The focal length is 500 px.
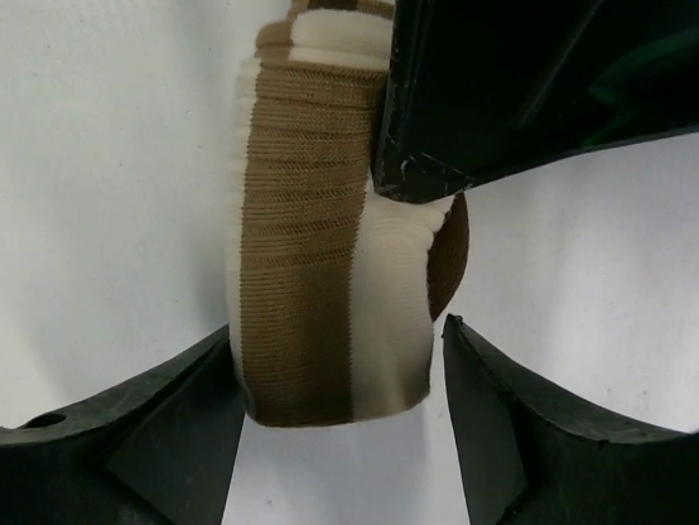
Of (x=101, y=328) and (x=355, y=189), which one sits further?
(x=101, y=328)

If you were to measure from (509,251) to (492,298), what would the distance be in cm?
1.7

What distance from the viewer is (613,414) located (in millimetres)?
77

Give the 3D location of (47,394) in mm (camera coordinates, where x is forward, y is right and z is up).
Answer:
(157, -95, -42)

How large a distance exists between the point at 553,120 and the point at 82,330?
0.140 metres

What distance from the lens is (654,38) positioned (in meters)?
0.066

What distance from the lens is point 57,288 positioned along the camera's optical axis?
144mm

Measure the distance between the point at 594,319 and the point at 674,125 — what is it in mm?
118

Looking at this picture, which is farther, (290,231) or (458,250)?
(458,250)

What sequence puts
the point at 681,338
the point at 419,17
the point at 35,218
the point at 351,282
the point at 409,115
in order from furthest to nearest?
the point at 681,338 → the point at 35,218 → the point at 351,282 → the point at 409,115 → the point at 419,17

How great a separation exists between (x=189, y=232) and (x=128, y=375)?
53 millimetres

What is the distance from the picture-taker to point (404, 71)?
0.080 metres

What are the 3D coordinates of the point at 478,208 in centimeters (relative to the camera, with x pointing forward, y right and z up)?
(15.3, 4.0, 1.7)

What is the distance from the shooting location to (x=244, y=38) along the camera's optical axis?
0.125 meters

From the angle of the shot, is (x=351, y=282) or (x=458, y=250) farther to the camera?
(x=458, y=250)

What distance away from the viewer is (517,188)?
153mm

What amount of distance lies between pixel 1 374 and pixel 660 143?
0.217 meters

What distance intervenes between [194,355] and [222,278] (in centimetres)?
4.0

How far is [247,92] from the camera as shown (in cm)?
10.4

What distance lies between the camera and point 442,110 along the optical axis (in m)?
0.086

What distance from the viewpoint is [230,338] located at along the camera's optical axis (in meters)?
0.124

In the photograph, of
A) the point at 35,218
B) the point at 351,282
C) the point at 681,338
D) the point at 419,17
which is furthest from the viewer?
the point at 681,338

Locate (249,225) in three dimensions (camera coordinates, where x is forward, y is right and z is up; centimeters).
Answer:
(10.7, -2.1, 0.8)
